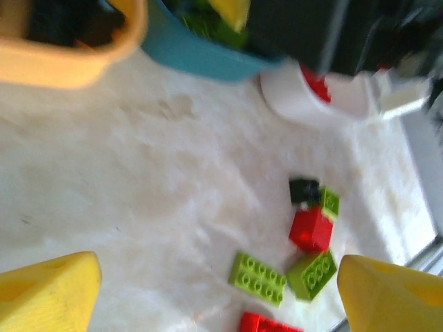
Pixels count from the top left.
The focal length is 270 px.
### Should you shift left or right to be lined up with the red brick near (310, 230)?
Relative to the gripper, the red brick near (310, 230) is on the right.

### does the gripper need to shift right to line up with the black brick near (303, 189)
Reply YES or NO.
YES

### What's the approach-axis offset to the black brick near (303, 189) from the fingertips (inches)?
The fingertips would draw level with the black brick near (303, 189) after a forward move of 8.3 inches.

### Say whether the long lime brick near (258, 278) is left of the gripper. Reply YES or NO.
NO

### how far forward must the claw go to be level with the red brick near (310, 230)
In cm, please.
The along-axis distance from the fingertips to the red brick near (310, 230) works out to 17.1 centimetres.

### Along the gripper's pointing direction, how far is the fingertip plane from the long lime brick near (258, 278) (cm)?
The along-axis distance from the fingertips to the long lime brick near (258, 278) works out to 12.0 centimetres.

